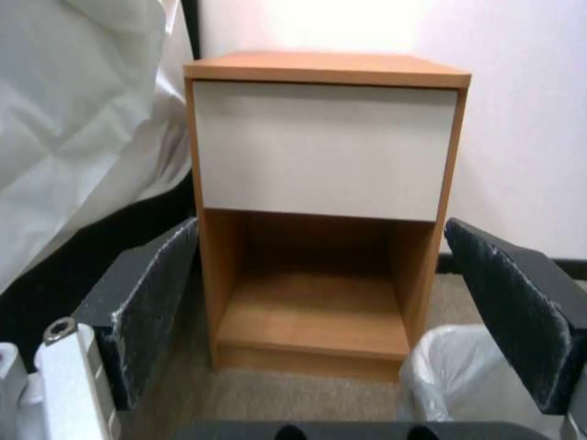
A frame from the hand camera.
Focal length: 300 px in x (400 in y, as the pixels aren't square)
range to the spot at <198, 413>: 52.6 cm
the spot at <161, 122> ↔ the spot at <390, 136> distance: 33.8 cm
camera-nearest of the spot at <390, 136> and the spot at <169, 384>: The spot at <390, 136>
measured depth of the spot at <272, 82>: 40.1 cm
